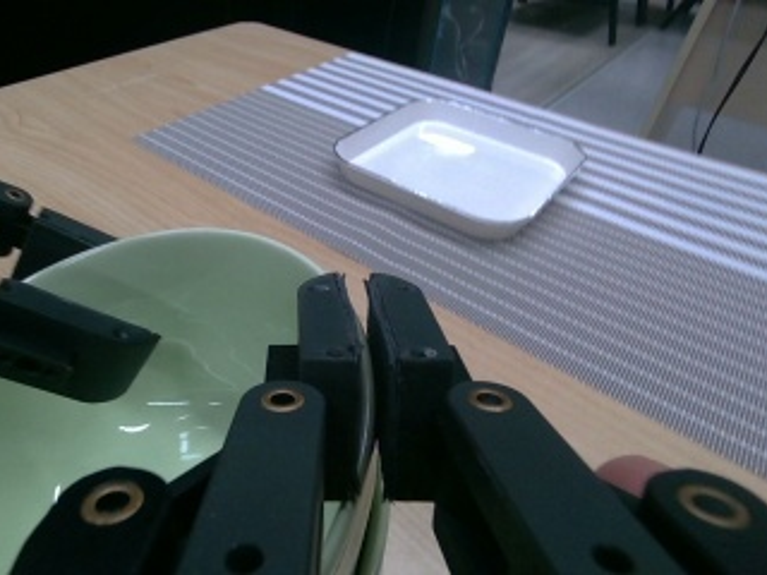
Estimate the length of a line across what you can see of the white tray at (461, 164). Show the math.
True span ~ 15.1 cm
Edges: (353, 133), (549, 197)
Span in the image = sqrt((549 - 353)**2 + (197 - 133)**2) = 206 px
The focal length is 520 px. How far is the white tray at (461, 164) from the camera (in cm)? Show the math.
Distance = focal length * true span / span in the image = 520 * 15.1 / 206 = 38.1 cm
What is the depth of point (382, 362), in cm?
8.1
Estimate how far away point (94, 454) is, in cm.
16.4
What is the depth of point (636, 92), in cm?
220.4
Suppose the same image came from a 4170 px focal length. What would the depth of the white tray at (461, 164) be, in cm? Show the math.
Distance = focal length * true span / span in the image = 4170 * 15.1 / 206 = 305.7 cm
